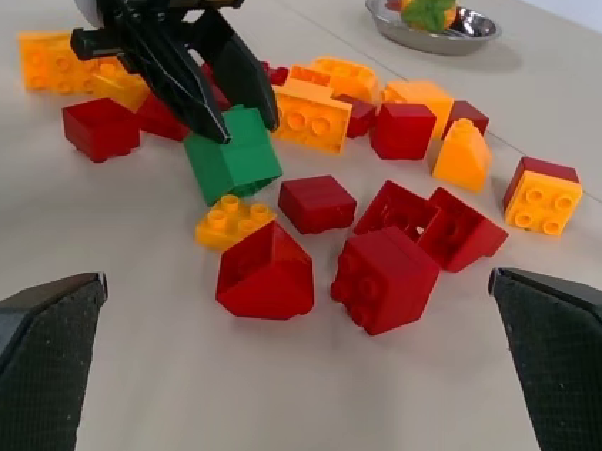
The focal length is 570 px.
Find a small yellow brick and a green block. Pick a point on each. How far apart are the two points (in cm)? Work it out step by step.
Small yellow brick: pixel (230, 220), depth: about 27.1 cm
Green block: pixel (233, 159), depth: about 27.5 cm
Difference in the image plane: about 3.0 cm
Depth difference = 27.5 - 27.1 = 0.4 cm
Total distance = sqrt(difference in the image plane^2 + depth difference^2) = sqrt(3.0^2 + 0.4^2) = 3.0 cm
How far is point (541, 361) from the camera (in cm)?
8.6
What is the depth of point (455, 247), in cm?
27.2
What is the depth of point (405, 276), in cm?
22.8
